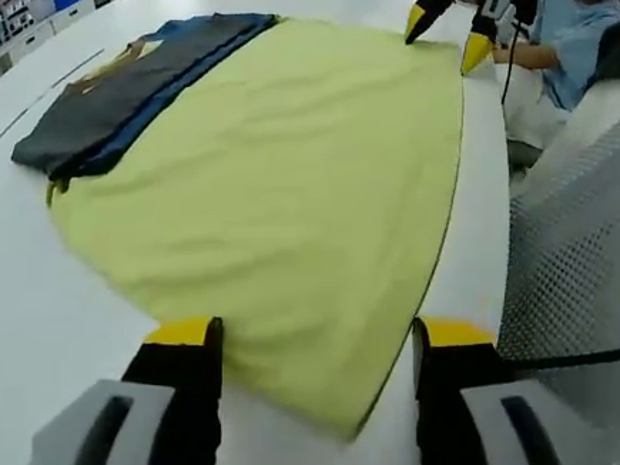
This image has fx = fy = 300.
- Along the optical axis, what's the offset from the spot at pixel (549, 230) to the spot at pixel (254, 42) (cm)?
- 14.7 cm.
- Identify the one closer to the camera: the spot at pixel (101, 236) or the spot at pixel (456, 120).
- The spot at pixel (101, 236).
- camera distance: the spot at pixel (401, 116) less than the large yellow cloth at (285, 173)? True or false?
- False.
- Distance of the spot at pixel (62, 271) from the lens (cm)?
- 13.6 cm.
